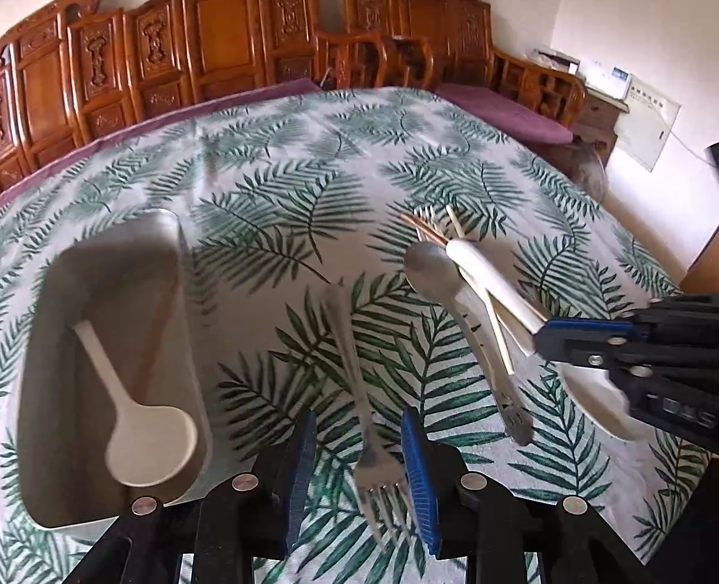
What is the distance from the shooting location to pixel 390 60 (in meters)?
0.665

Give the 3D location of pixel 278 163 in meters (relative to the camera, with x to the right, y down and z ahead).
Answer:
(-0.097, -0.157, 0.383)

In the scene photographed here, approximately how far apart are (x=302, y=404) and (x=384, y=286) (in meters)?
0.108

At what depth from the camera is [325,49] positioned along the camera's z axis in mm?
978

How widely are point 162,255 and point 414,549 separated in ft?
0.890

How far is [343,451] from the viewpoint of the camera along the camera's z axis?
0.169 m

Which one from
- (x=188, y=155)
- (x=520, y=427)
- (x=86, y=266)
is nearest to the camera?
(x=520, y=427)

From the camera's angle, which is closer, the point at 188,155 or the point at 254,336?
the point at 254,336

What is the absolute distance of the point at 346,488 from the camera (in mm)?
155

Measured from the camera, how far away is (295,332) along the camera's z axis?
22.0 centimetres

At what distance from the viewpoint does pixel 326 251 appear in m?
0.276

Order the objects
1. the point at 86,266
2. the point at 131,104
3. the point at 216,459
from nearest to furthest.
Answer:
the point at 216,459 → the point at 86,266 → the point at 131,104

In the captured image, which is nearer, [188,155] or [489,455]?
[489,455]

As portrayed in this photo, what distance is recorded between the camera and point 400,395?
194 millimetres

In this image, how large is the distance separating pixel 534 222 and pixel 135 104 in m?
1.271

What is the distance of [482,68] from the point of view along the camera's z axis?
1270mm

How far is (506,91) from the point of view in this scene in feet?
4.085

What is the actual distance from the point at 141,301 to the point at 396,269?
20.4 centimetres

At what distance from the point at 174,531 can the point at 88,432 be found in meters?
0.168

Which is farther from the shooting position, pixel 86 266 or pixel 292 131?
pixel 292 131

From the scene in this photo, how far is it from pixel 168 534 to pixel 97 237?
24.2 cm

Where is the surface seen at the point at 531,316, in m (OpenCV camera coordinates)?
(0.094, 0.011, 0.170)

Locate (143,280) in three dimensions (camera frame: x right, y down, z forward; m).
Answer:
(-0.178, -0.015, 0.242)
